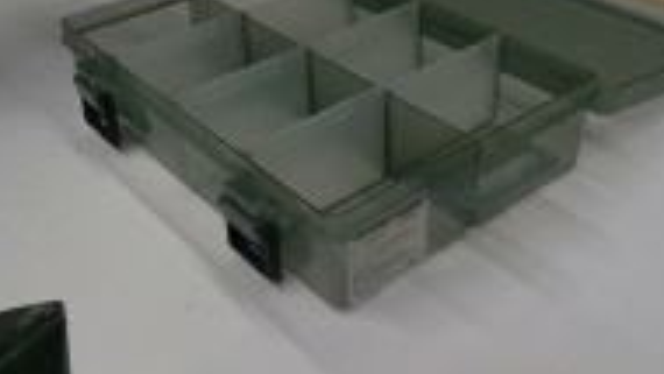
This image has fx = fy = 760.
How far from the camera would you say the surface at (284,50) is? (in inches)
13.0
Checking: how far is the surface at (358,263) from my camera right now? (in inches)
9.6
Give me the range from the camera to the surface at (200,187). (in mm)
303
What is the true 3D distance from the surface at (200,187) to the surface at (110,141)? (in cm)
6.5
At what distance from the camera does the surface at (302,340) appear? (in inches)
9.6
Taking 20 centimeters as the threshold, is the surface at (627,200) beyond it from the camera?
Yep
